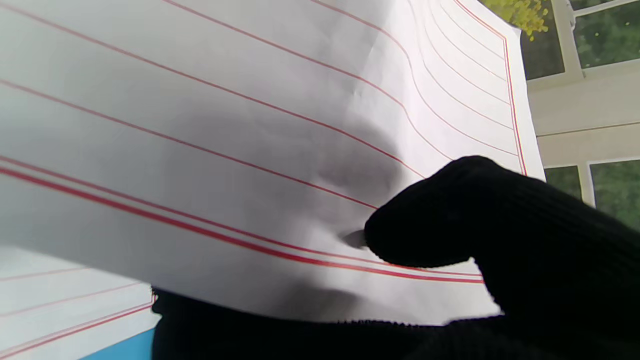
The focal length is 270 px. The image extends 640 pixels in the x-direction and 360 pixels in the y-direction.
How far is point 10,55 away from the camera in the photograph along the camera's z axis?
0.072 metres

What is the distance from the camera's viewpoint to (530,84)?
405 mm

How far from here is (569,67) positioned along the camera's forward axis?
0.386 metres

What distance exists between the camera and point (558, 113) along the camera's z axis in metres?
0.384

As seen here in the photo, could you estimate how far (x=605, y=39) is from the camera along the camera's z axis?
1.213ft

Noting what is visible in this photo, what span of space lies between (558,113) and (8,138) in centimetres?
52.4

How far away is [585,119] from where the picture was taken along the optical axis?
1.209 feet

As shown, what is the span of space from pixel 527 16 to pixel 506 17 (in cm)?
2.8

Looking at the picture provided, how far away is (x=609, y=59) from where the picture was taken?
1.195 feet

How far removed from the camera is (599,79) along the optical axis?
14.45 inches

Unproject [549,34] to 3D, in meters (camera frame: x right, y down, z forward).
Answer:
(0.333, -0.214, 0.402)

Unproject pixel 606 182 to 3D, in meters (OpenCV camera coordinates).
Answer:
(0.363, 0.007, 0.349)

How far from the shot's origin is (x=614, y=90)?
35.8cm

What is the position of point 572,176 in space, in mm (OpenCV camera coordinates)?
(333, -1, 367)
